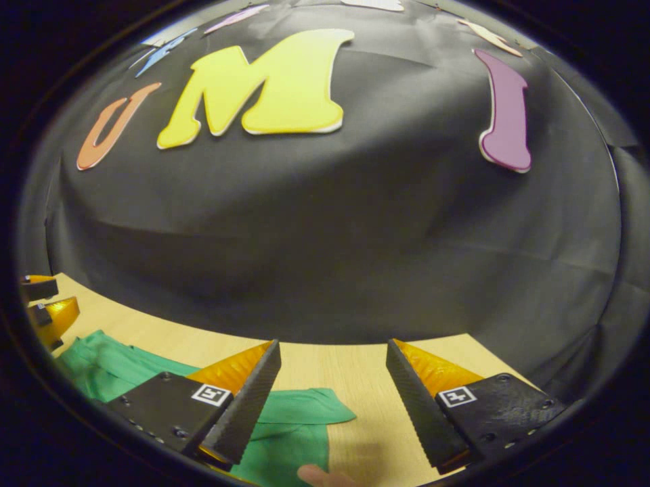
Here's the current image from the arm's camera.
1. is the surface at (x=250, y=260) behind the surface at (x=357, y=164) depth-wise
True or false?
True
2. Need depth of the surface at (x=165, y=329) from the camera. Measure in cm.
Approximately 28.5 cm
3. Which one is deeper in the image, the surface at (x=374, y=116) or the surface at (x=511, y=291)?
The surface at (x=511, y=291)
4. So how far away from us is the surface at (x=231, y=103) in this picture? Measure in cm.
Approximately 25.5 cm
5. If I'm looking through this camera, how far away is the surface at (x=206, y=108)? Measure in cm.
Approximately 25.9 cm
